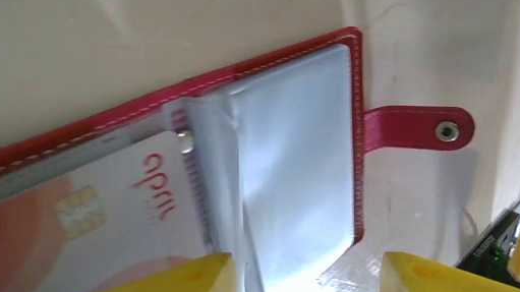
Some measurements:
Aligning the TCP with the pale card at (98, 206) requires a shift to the left.
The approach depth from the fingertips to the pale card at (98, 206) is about 0.2 inches.
